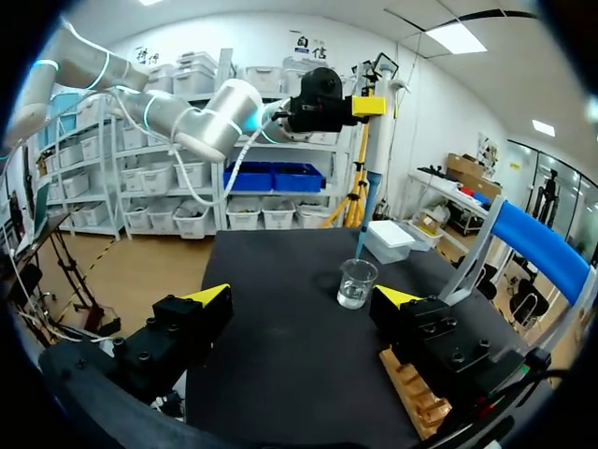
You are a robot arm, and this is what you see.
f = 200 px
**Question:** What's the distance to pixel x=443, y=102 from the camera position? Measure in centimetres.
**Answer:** 213.3

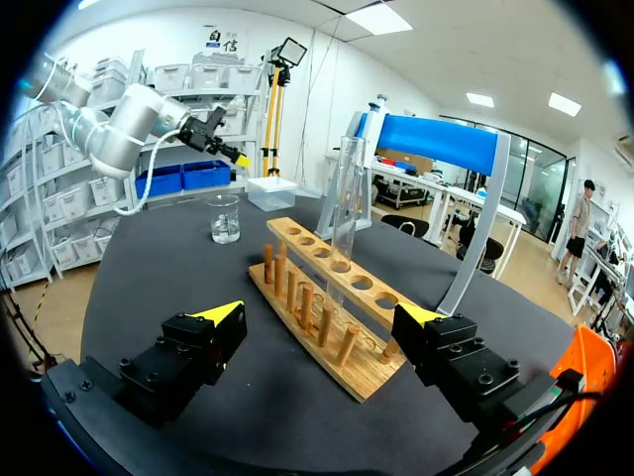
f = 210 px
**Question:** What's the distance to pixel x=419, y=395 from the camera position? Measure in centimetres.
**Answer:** 14.6

